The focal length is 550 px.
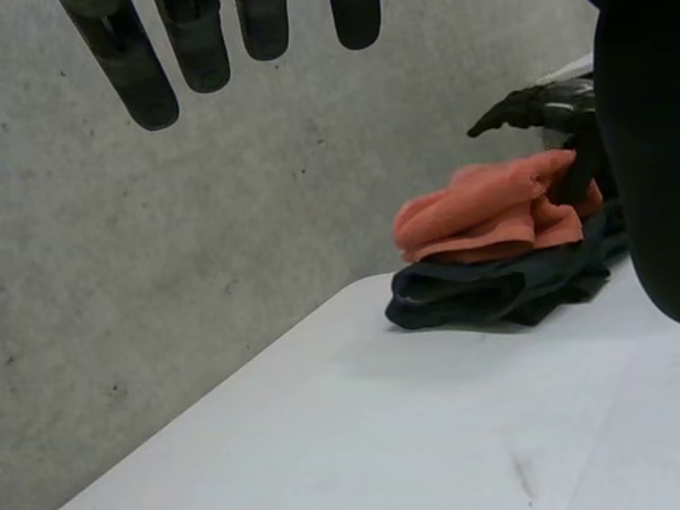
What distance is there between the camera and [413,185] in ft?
3.779

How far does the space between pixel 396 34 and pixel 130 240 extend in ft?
2.477

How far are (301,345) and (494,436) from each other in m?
0.407

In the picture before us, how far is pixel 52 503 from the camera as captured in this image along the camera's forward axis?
2.043ft

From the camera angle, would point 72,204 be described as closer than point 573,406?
No

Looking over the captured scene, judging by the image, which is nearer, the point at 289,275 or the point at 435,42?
the point at 289,275

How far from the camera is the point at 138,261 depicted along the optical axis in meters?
0.728

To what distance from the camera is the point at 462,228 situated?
607 millimetres

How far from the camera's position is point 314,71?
99.4 centimetres

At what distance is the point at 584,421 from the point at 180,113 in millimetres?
663

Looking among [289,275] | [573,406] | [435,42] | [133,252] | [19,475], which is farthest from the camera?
[435,42]

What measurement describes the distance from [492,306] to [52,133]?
1.802 feet

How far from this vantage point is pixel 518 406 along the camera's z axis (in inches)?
16.50

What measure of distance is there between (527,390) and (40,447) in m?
0.525

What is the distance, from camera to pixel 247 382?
2.413ft

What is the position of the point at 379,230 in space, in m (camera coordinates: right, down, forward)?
(0.076, -0.047, 1.058)

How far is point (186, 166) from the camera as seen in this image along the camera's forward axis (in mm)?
793

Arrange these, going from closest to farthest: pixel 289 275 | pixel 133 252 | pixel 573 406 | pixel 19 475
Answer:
pixel 573 406 < pixel 19 475 < pixel 133 252 < pixel 289 275

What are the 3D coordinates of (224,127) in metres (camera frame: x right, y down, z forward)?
(-0.174, -0.193, 0.847)

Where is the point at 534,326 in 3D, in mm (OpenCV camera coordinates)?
(188, 69, 524)

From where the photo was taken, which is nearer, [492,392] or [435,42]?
[492,392]

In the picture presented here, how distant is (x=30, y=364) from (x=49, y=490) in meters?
0.141

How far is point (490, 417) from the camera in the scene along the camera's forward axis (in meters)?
0.421
